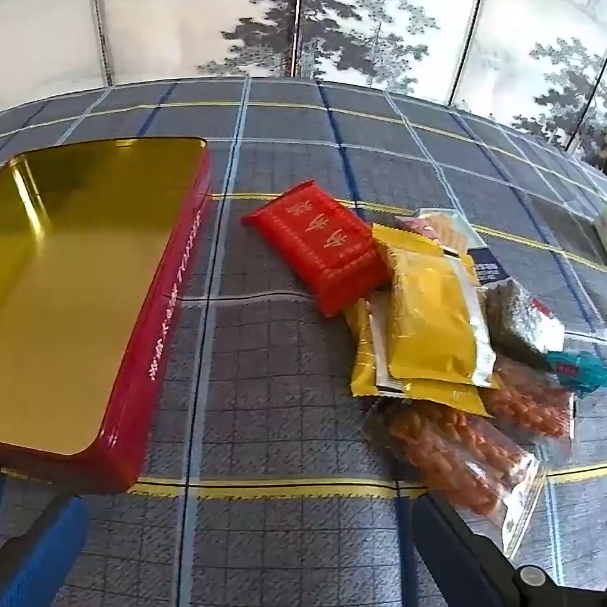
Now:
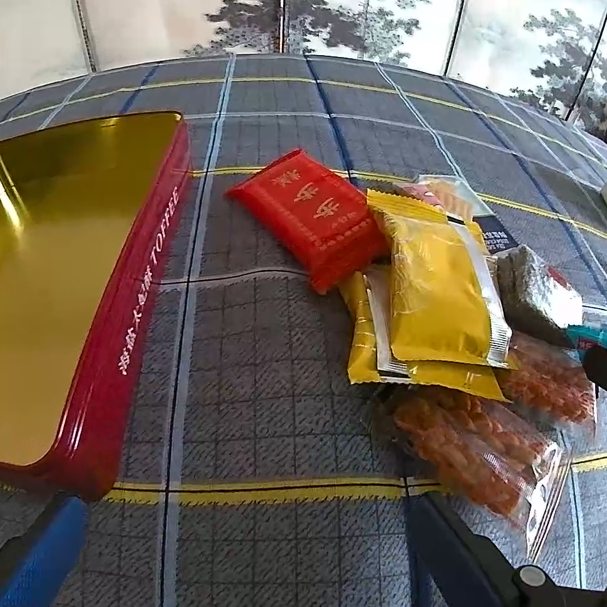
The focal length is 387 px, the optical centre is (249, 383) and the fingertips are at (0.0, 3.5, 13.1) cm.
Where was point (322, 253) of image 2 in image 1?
[329, 280]
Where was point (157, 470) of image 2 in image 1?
[178, 467]
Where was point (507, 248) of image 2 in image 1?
[496, 279]
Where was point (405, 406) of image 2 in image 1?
[399, 418]
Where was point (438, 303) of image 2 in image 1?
[430, 329]
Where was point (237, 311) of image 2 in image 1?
[252, 329]
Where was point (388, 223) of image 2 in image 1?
[390, 256]
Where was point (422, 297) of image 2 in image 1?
[417, 323]
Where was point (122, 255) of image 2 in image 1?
[157, 273]
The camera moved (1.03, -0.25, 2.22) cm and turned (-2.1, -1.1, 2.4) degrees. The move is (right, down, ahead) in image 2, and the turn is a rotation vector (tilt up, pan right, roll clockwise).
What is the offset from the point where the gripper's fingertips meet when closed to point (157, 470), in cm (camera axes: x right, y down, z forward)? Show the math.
Same point in image 1: (178, 467)
Lens distortion: small
Without the rotation = (178, 467) rotated by (2.1, 1.1, -2.4) degrees = (189, 455)
Shift in x = 189 - 157 = 32 px
Pixels from centre = 189 - 249 = -60 px
Depth = (focal length * move right - pixels from centre * move ahead) / shift = (387 * 1.03 - (-60) * 2.22) / 32 = (398.61 - (-133.2)) / 32 = 531.81 / 32 = 16.6 cm
Right of the camera ~ -4.1 cm
Down from the camera ~ 3.9 cm
Offset = (right, down, depth) - fingertips = (-4.1, 3.9, 16.6) - (0.0, 3.5, 13.1) = (-4.1, 0.4, 3.5) cm
Between the fingers? no
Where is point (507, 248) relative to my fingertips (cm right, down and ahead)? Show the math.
Same point in image 1: (496, 279)
Lens distortion: too large to triangulate
Depth by eye ~ 19.4 cm
Right of the camera ~ 16.3 cm
Down from the camera ~ -8.6 cm
Offset = (right, down, depth) - fingertips = (16.3, -8.6, 19.4) - (0.0, 3.5, 13.1) = (16.3, -12.1, 6.3) cm
Between the fingers? no
